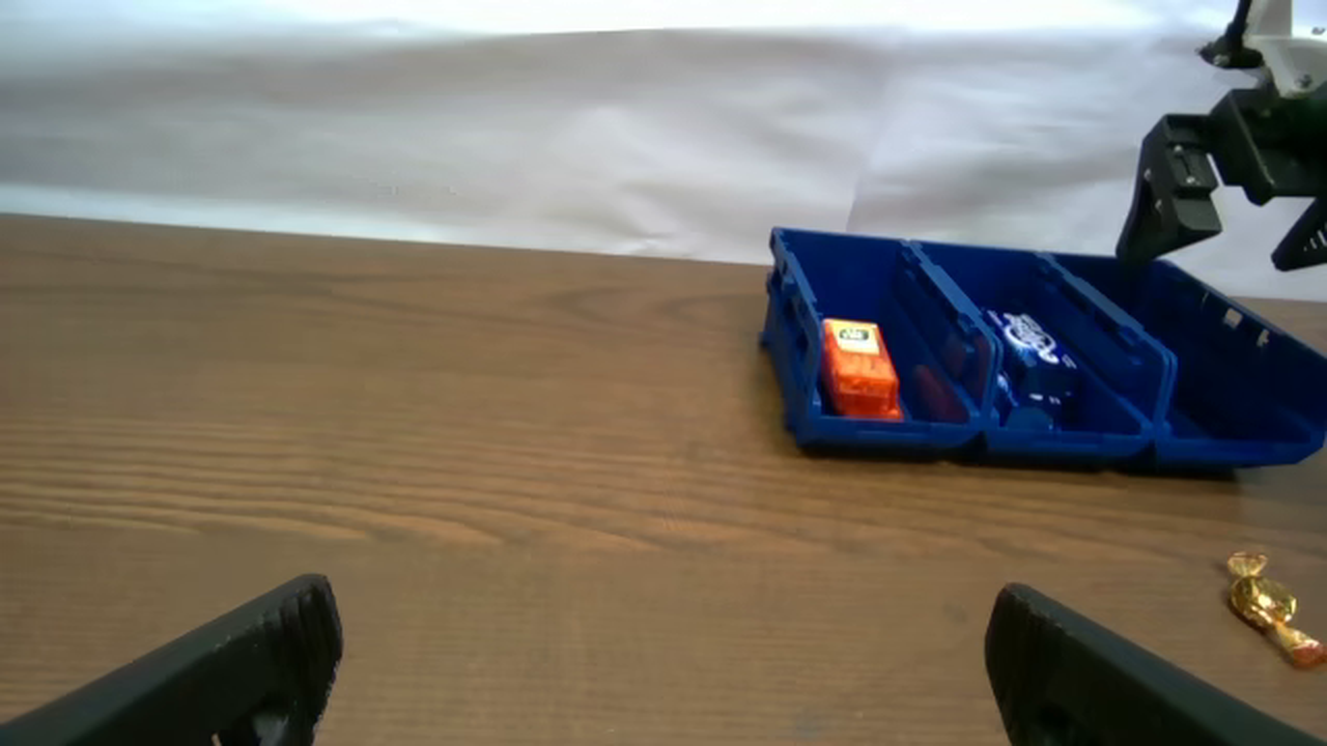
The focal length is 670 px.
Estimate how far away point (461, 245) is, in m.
0.614
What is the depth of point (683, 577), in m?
0.311
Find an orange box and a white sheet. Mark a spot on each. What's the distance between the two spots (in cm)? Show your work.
Orange box: pixel (859, 371), depth ≈ 39.4 cm
White sheet: pixel (577, 125), depth ≈ 56.2 cm
Difference in the image plane ≈ 27.7 cm
Depth difference = 56.2 - 39.4 = 16.8 cm
Straight-line distance = √(difference in the image plane² + depth difference²) = √(27.7² + 16.8²) = 32.4 cm
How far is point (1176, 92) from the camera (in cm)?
53.8
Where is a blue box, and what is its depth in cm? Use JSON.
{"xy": [1199, 390], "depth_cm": 43.9}
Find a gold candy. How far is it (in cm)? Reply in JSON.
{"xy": [1265, 604], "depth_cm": 31.2}
